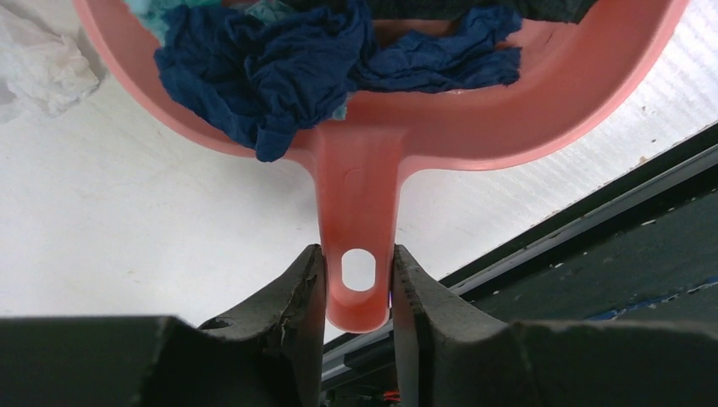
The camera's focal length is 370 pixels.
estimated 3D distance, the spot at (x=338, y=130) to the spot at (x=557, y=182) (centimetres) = 9.4
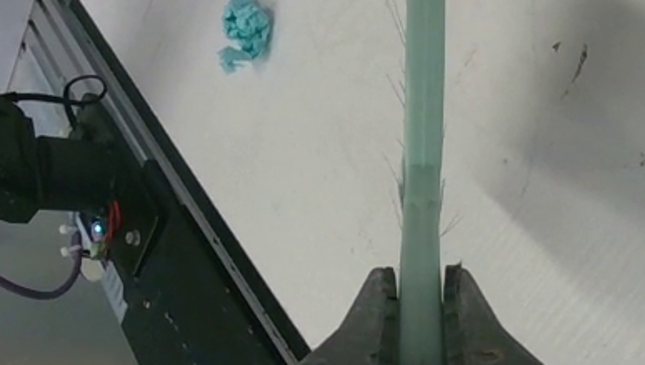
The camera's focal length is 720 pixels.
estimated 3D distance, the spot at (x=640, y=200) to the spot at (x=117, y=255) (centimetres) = 47.6
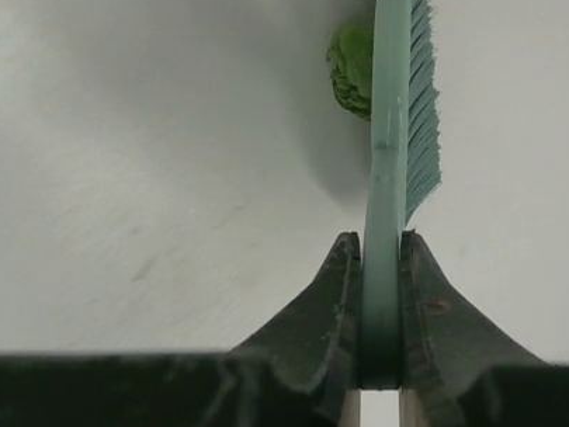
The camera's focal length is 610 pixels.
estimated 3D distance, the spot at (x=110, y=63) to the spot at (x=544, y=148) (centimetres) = 22.4
